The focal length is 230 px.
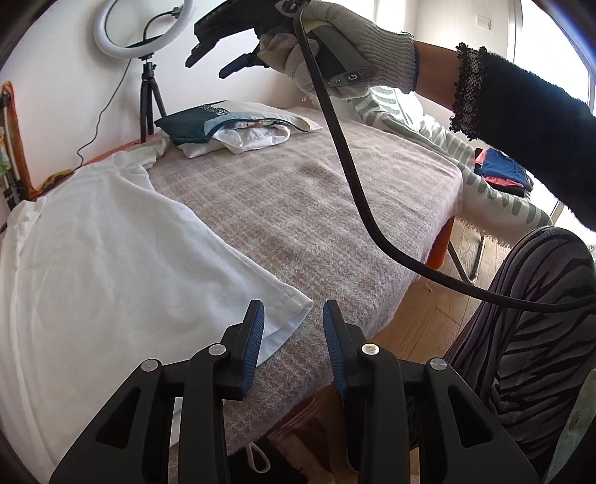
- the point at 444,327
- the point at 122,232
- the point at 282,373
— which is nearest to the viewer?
the point at 282,373

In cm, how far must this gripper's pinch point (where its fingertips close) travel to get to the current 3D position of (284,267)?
5.0

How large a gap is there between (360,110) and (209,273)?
71.5 cm

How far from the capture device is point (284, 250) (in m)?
0.187

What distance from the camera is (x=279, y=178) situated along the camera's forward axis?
27.4 centimetres

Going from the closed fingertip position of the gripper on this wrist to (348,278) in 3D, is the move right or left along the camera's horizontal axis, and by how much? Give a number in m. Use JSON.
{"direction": "right", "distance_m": 0.043}

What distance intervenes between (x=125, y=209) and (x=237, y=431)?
250 mm

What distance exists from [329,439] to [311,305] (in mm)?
390

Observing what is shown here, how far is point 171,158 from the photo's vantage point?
1.064 ft

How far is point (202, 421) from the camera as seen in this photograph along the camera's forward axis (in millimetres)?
43

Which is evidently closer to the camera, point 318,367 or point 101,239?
point 318,367

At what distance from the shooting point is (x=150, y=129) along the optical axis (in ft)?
1.520

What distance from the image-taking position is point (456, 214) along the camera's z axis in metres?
0.501

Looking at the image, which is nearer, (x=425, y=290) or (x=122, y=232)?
(x=122, y=232)

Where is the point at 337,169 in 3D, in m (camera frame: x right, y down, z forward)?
(0.061, -0.108, 0.305)

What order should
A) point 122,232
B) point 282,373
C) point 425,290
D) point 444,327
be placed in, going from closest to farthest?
point 282,373, point 122,232, point 444,327, point 425,290

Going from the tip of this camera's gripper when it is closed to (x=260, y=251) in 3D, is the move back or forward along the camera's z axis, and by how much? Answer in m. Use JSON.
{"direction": "forward", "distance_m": 0.055}

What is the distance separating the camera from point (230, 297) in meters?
0.145

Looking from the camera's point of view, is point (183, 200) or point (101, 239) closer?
point (101, 239)

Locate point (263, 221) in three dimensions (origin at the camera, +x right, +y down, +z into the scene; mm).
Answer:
(-28, -24, 213)

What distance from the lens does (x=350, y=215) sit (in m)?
0.233

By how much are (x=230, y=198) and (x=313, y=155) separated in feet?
0.571

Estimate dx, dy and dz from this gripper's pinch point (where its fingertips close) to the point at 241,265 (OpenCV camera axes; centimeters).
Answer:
(-3.9, -2.1, 3.7)

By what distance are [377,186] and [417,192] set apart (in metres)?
0.069

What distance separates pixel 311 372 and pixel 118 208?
0.882 feet

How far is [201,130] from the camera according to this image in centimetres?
29.6

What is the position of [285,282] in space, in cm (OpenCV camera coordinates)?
(-0.6, 2.6, 16.6)
